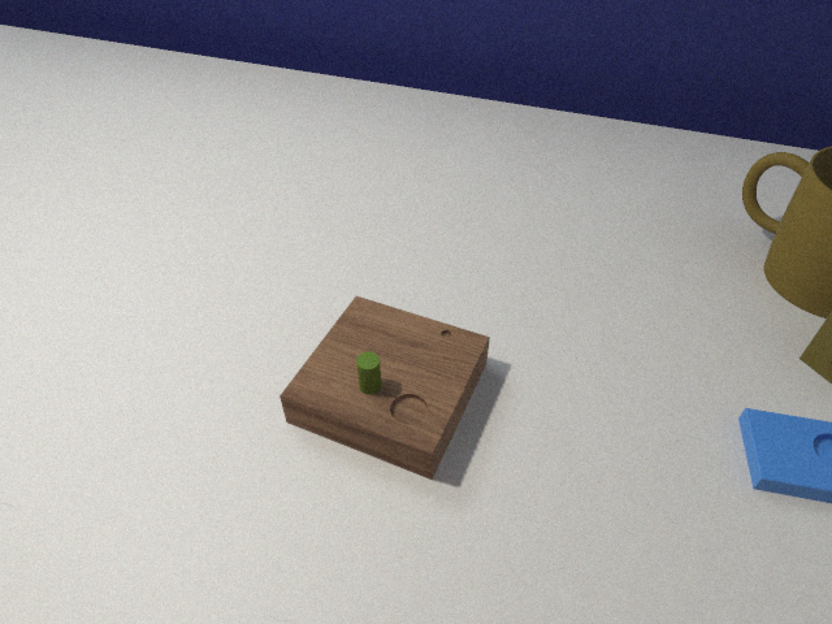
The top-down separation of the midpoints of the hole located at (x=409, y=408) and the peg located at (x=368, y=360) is 28 mm.
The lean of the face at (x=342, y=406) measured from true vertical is 90°.
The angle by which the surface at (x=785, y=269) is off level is 85°.
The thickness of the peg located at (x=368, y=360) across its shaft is 13 mm.
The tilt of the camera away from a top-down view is 46°.
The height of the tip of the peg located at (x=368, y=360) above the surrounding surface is 23 mm.
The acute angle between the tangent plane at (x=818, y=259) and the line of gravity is 3°.
